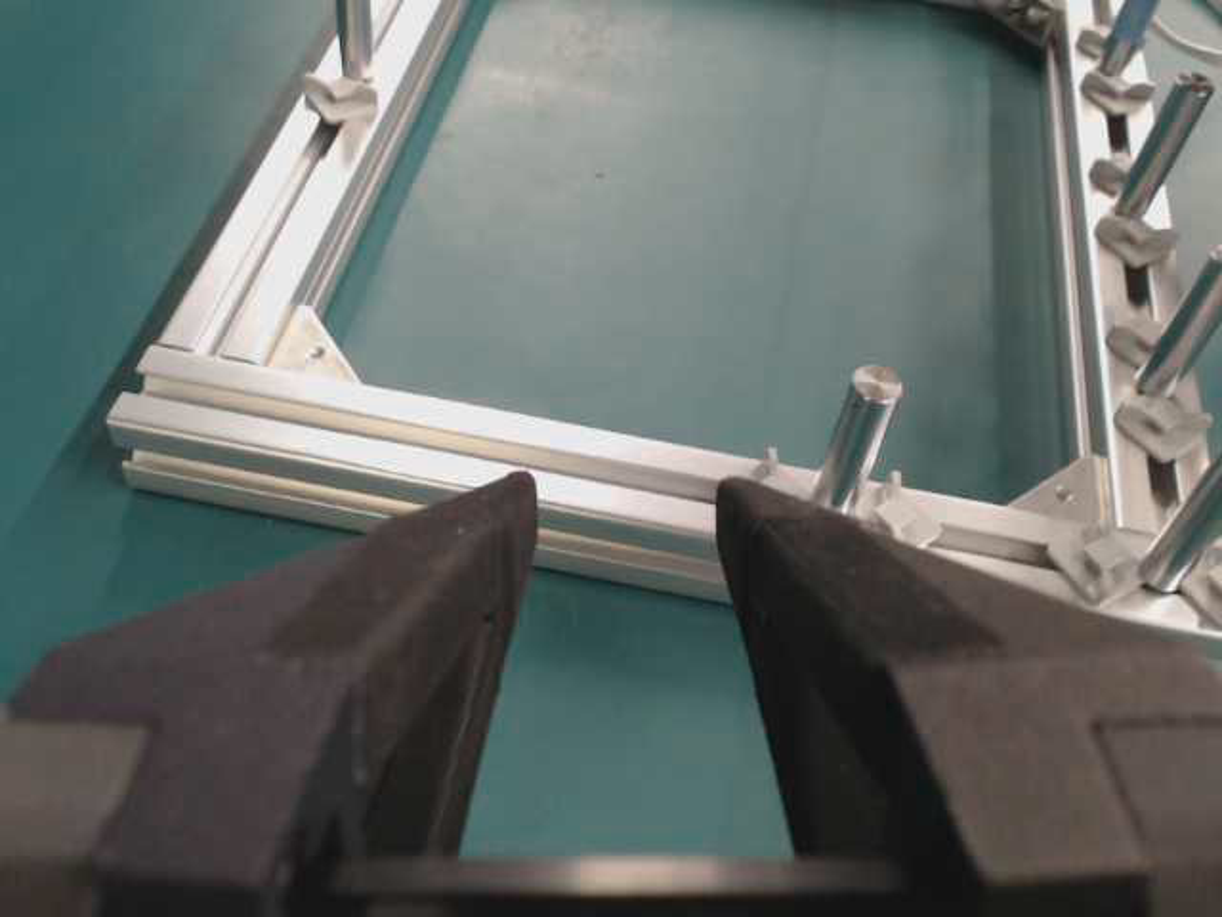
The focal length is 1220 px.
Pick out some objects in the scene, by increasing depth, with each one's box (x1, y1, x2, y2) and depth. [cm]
1. metal rod: [811, 365, 903, 512]; 29.1 cm
2. metal rod: [1140, 457, 1222, 592]; 31.4 cm
3. metal clamp: [1180, 541, 1222, 629]; 32.3 cm
4. metal clamp: [1048, 523, 1149, 606]; 32.5 cm
5. metal clamp: [859, 470, 943, 548]; 33.2 cm
6. metal clamp: [750, 447, 810, 499]; 33.8 cm
7. metal rod: [1136, 246, 1222, 397]; 34.4 cm
8. aluminum frame: [109, 0, 1222, 657]; 34.4 cm
9. metal clamp: [1115, 394, 1212, 464]; 36.1 cm
10. metal rod: [1115, 73, 1214, 218]; 37.6 cm
11. metal clamp: [1106, 315, 1163, 369]; 38.6 cm
12. metal clamp: [1088, 153, 1132, 197]; 43.6 cm
13. metal clamp: [1081, 71, 1155, 117]; 46.4 cm
14. metal clamp: [1075, 25, 1109, 59]; 48.2 cm

